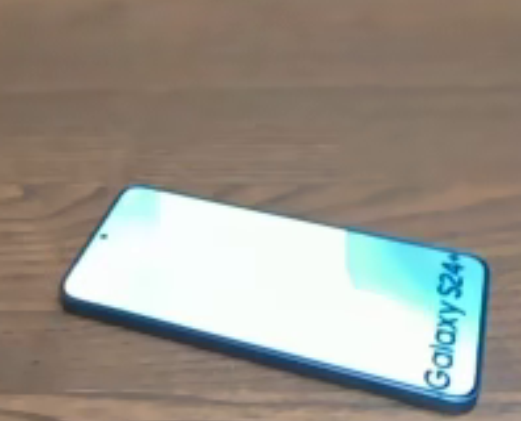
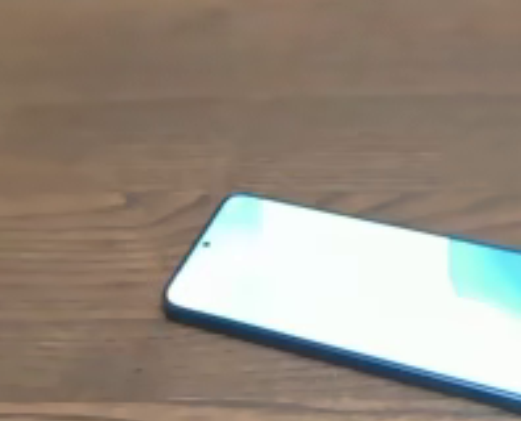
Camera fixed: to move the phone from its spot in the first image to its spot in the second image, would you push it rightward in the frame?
Yes.
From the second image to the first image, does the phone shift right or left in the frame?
Left.
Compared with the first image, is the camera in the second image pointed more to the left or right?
Left.
